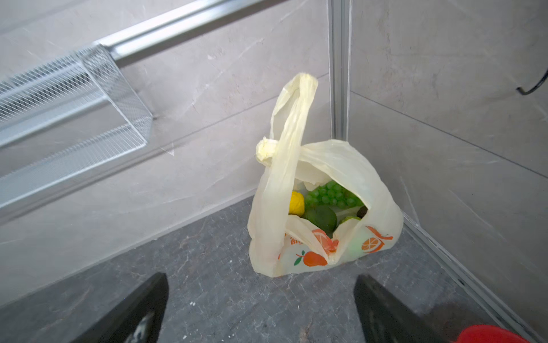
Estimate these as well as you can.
> Which edge of the photo, right or left, is the plastic bag at column 367, row 181 nearer to?
right
> If we cropped this photo down to only its left half, would the part of the plastic bag at column 367, row 181 still be in it?
no
> Splitting the photo into two halves along a vertical line through the gripper, is the dark avocado at column 321, row 216 missing from the left or right part?
left
